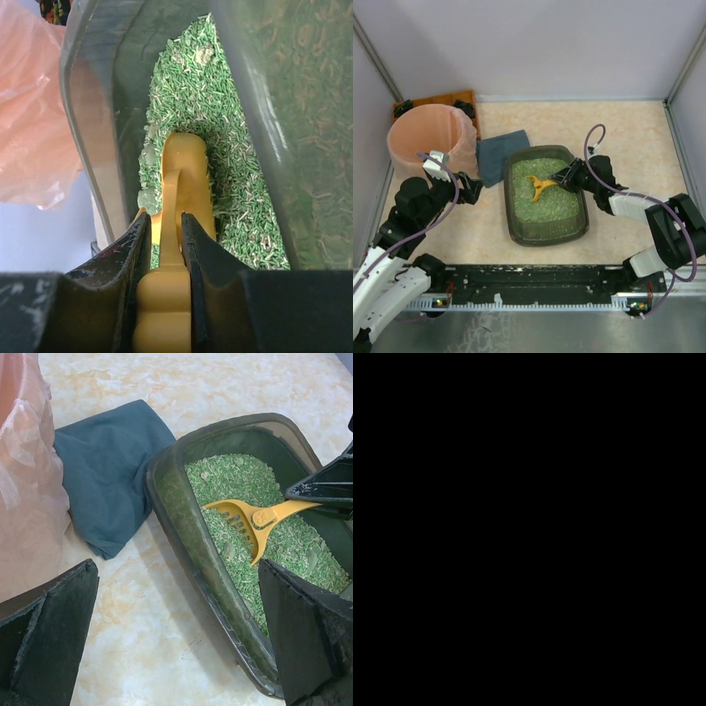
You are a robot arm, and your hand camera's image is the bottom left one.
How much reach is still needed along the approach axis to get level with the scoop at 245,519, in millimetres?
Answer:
175
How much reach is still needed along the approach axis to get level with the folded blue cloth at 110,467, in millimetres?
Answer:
236
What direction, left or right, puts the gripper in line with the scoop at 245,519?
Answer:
right
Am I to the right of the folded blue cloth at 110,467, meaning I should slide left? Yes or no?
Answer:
Yes.
